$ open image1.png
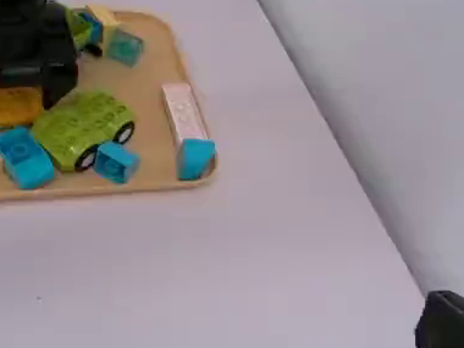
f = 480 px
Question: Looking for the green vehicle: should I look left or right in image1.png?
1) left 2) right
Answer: 1

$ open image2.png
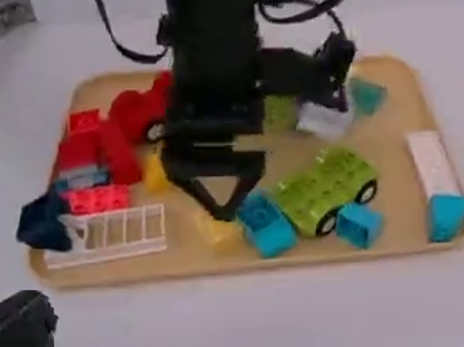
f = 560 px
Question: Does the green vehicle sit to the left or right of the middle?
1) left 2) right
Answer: 2

